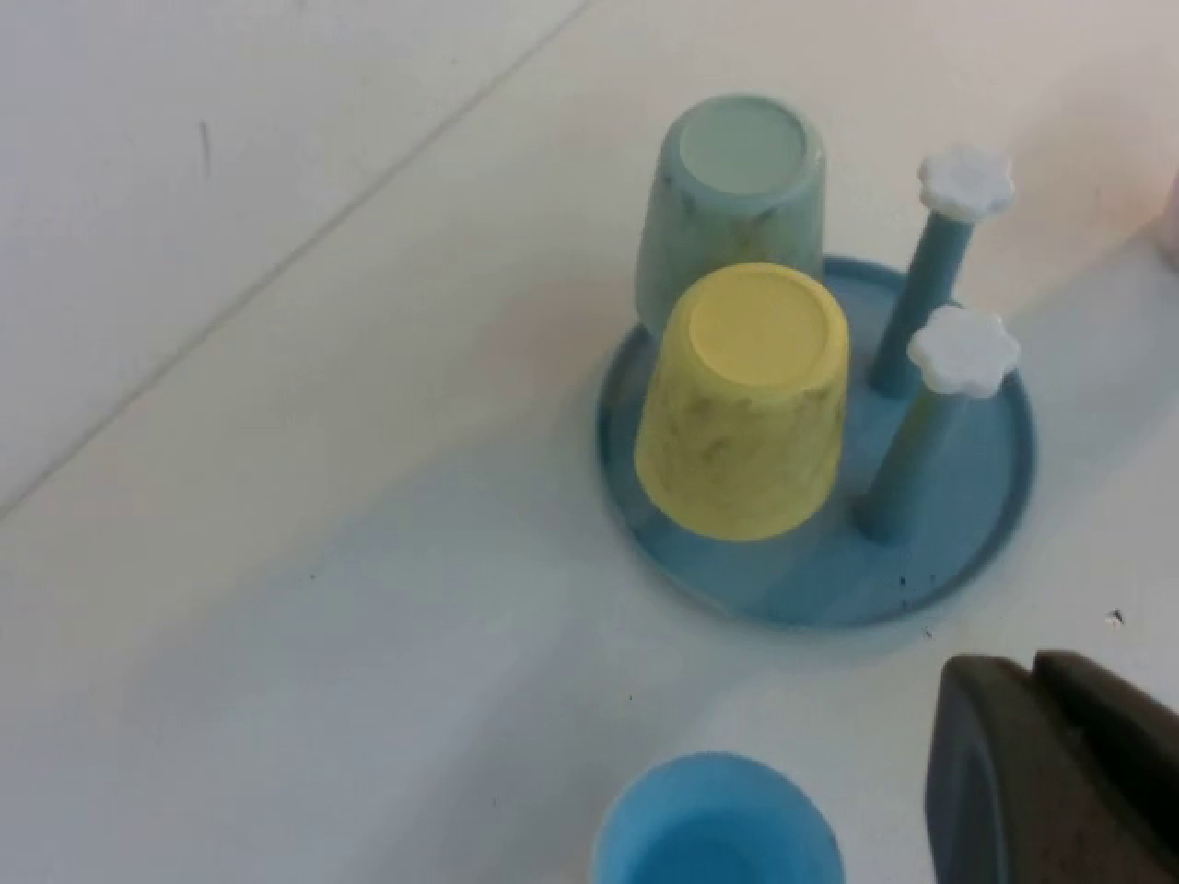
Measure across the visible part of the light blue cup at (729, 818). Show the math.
True span ≈ 6.7 cm
Edge pixels: (607, 818), (822, 818)
Apparent span = 822 - 607 = 215 px
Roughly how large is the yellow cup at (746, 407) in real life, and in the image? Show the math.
True span ≈ 10.2 cm
Edge pixels: (718, 538), (777, 265)
Apparent span = √((777 - 718)² + (538 - 265)²) = 279 px
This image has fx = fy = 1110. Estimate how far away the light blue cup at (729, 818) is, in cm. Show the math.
Depth = focal length · true span / apparent span = 1110 · 6.7 / 215 = 34.6 cm
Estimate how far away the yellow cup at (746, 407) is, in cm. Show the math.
Depth = focal length · true span / apparent span = 1110 · 10.2 / 279 = 40.6 cm
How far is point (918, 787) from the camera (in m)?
0.431
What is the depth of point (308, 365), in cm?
53.4
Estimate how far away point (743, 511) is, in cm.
39.9
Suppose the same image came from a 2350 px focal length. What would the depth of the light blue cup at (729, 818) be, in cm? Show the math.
Depth = focal length · true span / apparent span = 2350 · 6.7 / 215 = 73.2 cm
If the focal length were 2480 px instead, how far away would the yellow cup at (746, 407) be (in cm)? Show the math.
Depth = focal length · true span / apparent span = 2480 · 10.2 / 279 = 90.7 cm
